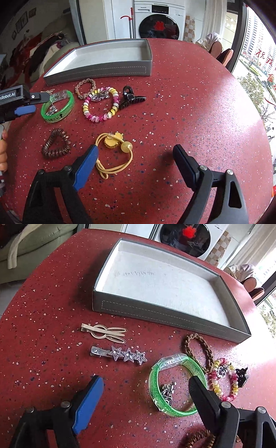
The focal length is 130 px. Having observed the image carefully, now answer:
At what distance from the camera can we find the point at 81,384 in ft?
0.400

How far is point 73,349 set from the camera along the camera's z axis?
0.455ft

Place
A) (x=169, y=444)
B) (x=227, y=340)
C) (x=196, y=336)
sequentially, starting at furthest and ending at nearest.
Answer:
(x=227, y=340), (x=196, y=336), (x=169, y=444)

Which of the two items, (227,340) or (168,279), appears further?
(168,279)

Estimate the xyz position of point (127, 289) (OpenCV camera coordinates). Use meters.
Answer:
(-0.017, -0.075, 0.205)

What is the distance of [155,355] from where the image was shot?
161 millimetres

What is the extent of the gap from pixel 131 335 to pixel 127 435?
115 mm

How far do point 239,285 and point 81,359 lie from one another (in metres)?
0.683

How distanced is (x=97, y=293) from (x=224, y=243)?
1.543 m

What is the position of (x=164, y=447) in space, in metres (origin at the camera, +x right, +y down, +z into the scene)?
(0.026, 0.118, 0.105)

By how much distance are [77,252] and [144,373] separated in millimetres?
296

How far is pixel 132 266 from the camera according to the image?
0.803 ft

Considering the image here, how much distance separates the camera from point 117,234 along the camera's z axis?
35.4 centimetres

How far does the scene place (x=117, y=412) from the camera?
117 mm

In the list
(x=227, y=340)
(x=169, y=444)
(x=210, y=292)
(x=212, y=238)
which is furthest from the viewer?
(x=212, y=238)

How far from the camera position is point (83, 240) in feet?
0.935

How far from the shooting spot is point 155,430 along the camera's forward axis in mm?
115

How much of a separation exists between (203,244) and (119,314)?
4.452ft

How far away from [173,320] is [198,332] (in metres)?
0.054

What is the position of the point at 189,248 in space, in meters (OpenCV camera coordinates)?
(0.484, -0.867, 1.053)

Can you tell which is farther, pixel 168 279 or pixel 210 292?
pixel 210 292

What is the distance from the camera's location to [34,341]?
128 millimetres
